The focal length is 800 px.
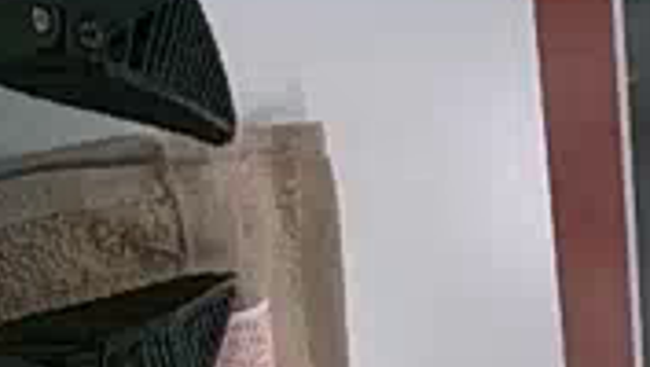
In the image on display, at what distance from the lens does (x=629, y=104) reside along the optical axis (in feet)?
9.564

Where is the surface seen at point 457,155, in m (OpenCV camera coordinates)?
(0.058, -0.012, 0.345)

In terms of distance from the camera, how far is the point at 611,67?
2732 mm

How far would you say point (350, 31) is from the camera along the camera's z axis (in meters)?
0.292

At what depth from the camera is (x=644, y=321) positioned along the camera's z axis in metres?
3.145

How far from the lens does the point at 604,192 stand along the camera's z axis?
272.5 centimetres

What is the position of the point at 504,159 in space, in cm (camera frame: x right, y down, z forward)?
(8.6, -1.2, 37.4)

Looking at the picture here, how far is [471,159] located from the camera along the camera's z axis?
1.157 ft

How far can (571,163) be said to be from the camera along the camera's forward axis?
2475mm

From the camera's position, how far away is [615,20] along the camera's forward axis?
2715 mm

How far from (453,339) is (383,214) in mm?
77

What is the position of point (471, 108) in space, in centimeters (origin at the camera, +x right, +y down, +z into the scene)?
(6.6, -3.4, 35.1)

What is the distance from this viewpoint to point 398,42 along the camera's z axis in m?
0.311

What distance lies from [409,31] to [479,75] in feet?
0.176
